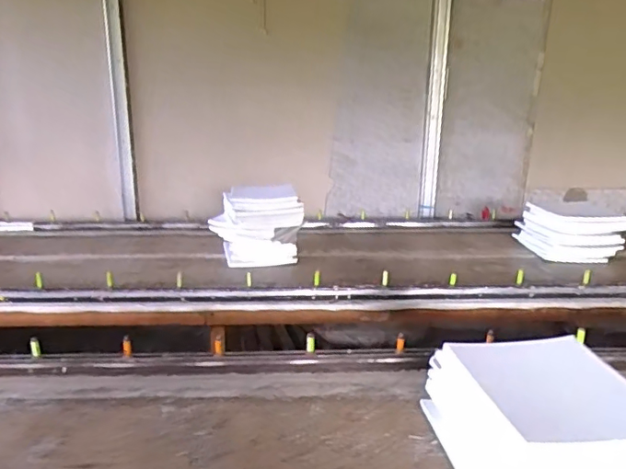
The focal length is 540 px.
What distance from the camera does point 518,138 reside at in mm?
2648

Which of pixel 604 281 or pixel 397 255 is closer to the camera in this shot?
pixel 604 281

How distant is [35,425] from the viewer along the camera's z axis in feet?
2.936

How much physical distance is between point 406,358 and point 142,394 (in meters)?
0.535

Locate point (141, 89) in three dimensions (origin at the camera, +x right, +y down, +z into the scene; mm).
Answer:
(-836, -699, 2632)

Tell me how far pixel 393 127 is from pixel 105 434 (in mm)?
2062

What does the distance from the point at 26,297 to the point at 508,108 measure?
87.38 inches

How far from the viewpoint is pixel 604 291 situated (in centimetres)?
152.2

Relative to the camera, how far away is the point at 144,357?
3.593 feet

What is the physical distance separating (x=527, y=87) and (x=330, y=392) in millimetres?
2105

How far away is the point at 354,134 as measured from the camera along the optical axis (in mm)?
2629

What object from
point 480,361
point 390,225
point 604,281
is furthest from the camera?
point 390,225

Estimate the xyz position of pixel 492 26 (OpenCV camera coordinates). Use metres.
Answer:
(0.814, -0.941, 2.548)

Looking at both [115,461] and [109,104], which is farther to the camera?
[109,104]

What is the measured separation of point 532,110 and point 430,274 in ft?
4.254

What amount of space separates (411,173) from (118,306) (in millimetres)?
1628

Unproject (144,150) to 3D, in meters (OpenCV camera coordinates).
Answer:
(-0.846, -0.419, 2.704)

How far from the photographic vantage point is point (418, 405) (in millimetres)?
970

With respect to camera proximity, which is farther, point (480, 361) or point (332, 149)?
point (332, 149)

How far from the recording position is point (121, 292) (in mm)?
1438

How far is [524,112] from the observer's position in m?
2.629

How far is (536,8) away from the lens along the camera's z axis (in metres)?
2.527

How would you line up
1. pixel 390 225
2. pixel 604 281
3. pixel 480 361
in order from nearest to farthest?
pixel 480 361 → pixel 604 281 → pixel 390 225
